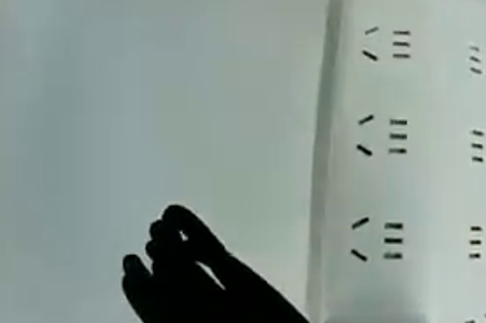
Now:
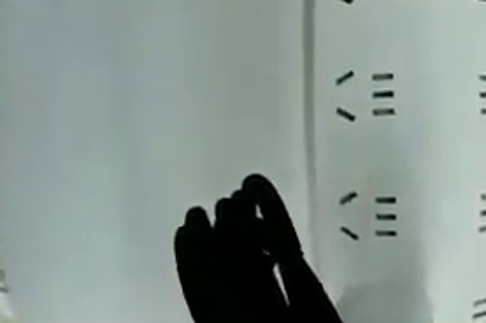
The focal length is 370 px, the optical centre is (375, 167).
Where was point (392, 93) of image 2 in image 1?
[405, 136]
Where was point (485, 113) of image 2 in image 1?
[474, 160]
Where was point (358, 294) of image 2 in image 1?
[364, 311]
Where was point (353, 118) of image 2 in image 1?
[370, 154]
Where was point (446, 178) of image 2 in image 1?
[444, 210]
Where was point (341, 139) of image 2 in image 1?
[358, 171]
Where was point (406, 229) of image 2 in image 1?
[410, 252]
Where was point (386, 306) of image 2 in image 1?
[391, 322]
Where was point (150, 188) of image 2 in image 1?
[148, 203]
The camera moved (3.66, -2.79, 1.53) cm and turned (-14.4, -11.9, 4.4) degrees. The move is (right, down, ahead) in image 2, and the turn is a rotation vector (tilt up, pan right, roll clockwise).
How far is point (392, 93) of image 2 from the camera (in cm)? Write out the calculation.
Match in image 1: (405, 136)
Lens distortion: small
With the camera's turn undone = (405, 136) rotated by (14.4, 11.9, -4.4) degrees = (483, 29)
Parallax in x = 483 - 392 = 91 px
Pixels from centre = 483 - 375 = 108 px
Depth = (focal length × move right - pixels from centre × move ahead) / parallax = (370 × 3.66 - 108 × 1.53) / 91 = (1354.2 - 165.24) / 91 = 1188.96 / 91 = 13.1 cm
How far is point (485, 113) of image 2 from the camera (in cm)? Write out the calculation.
Match in image 1: (474, 160)
Lens distortion: small
With the camera's turn undone = (474, 160) rotated by (14.4, 11.9, -4.4) degrees = (564, 47)
Parallax in x = 564 - 485 = 79 px
Pixels from centre = 564 - 375 = 189 px
Depth = (focal length × move right - pixels from centre × move ahead) / parallax = (370 × 3.66 - 189 × 1.53) / 79 = (1354.2 - 289.17) / 79 = 1065.03 / 79 = 13.5 cm
